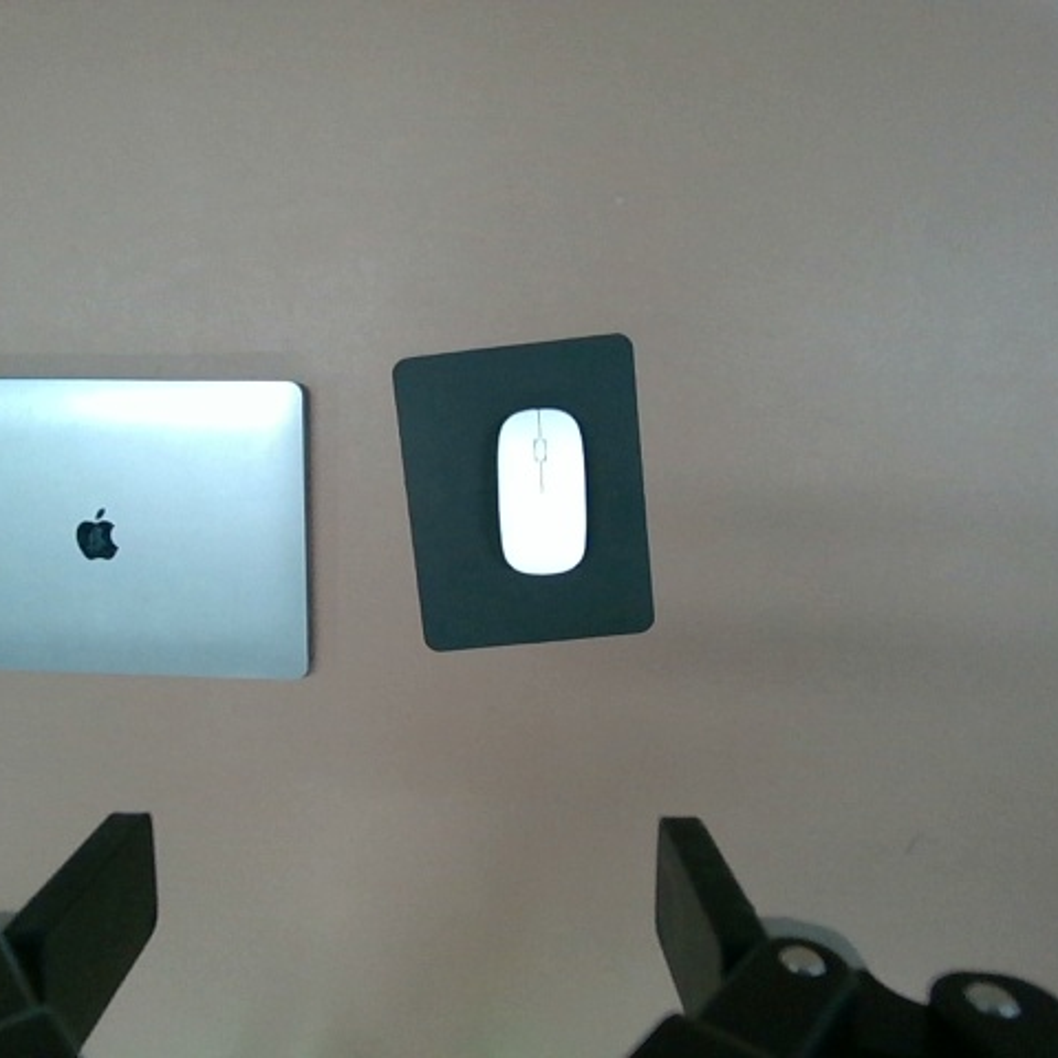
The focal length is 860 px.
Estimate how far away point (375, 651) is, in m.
0.621
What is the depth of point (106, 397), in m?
0.593
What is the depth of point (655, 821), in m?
0.631
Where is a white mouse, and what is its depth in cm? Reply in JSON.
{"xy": [543, 441], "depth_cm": 57.1}
